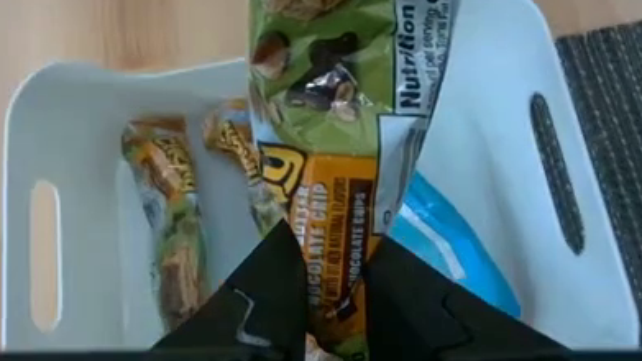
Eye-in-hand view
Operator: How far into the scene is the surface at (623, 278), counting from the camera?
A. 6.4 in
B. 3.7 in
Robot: A
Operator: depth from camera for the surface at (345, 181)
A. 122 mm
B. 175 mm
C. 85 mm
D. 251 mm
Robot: C
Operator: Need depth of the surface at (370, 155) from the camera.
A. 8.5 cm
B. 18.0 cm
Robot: A
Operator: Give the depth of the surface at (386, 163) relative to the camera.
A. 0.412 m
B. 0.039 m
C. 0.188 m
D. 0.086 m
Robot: D
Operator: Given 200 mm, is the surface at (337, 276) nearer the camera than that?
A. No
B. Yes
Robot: B
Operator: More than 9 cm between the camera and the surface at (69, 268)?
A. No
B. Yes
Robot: B
